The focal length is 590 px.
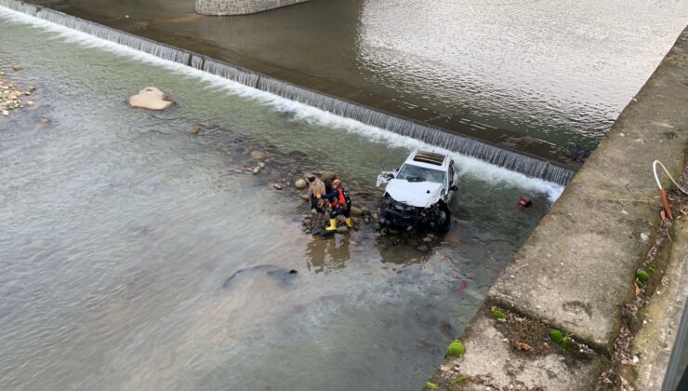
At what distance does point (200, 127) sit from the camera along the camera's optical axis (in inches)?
719

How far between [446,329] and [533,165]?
20.4 ft

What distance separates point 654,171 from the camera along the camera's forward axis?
915 cm

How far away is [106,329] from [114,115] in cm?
972

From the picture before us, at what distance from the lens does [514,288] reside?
7.91 m

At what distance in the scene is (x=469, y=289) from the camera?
12031 mm

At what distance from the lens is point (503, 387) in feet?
21.8

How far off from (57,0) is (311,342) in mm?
25408

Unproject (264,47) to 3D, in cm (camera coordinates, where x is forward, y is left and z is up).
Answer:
(2364, 316, 590)

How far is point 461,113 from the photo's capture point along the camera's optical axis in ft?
59.1

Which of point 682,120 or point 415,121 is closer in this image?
point 682,120

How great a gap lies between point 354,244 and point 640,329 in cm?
695

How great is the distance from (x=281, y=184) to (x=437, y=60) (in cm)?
985

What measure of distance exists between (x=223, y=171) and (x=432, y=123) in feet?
20.2

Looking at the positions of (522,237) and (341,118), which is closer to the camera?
(522,237)

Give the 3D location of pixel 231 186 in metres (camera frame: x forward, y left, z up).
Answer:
(15.30, 2.91, 0.23)

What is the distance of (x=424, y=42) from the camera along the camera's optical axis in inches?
952

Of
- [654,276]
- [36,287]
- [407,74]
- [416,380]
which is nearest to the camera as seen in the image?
[654,276]

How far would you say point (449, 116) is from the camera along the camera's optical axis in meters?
17.8

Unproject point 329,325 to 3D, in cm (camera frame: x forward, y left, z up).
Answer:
(1103, 27, -241)

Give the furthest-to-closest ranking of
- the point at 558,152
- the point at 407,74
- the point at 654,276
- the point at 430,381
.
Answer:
the point at 407,74 > the point at 558,152 > the point at 654,276 > the point at 430,381

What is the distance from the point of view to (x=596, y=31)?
25531 millimetres
